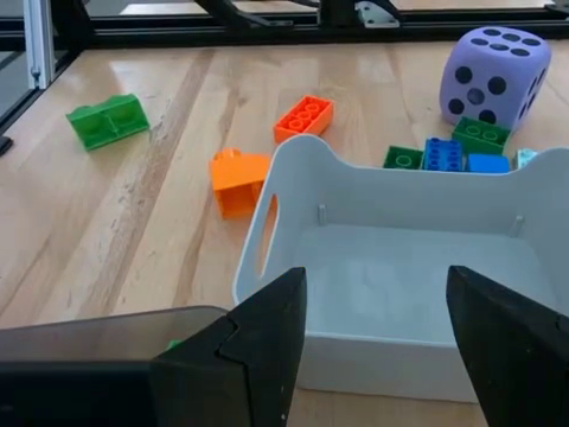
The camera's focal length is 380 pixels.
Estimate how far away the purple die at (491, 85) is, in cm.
36.0
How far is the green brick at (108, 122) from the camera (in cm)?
35.1
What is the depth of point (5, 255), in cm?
27.9
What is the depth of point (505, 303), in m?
0.078
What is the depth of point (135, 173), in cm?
34.3
